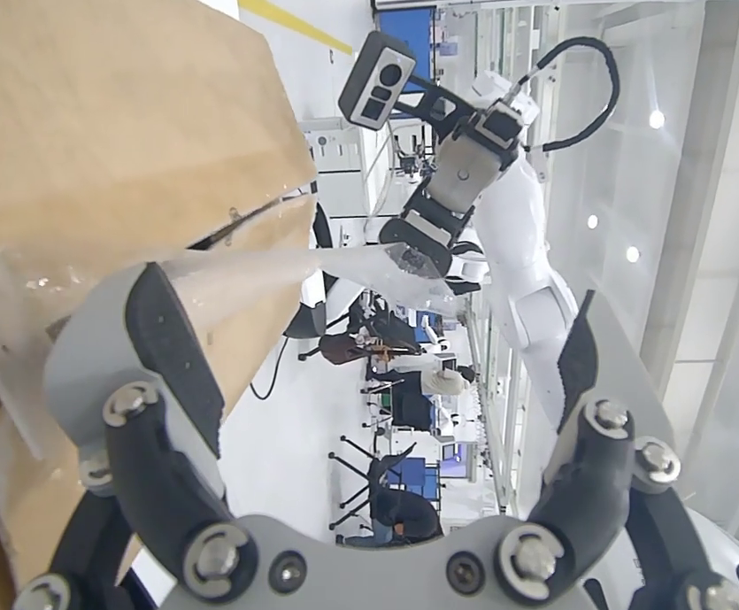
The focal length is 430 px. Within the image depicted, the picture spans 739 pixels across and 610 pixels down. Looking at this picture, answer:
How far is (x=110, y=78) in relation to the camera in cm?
14.6

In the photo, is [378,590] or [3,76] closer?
[378,590]

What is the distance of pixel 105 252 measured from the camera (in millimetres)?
129

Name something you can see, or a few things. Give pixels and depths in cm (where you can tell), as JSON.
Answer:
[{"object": "tape", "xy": [243, 272]}, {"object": "box", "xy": [24, 99], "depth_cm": 11.0}]

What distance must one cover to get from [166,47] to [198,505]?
201mm

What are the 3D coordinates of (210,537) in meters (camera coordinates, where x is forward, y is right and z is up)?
(0.063, -0.023, -0.034)

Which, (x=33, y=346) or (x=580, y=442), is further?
(x=33, y=346)

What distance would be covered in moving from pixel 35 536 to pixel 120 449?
3.18 inches

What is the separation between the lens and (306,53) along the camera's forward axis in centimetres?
310.4

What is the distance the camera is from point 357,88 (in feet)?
1.02

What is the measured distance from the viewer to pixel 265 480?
8.407ft

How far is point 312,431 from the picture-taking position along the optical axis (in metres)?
3.44

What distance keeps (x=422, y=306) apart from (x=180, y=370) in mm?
210

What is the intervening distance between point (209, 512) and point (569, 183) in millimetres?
6418

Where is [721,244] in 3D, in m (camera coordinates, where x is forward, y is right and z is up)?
(4.137, 3.641, 0.611)

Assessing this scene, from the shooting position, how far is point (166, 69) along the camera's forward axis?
183 millimetres

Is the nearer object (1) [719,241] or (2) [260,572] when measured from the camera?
(2) [260,572]

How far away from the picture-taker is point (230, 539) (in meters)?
0.06
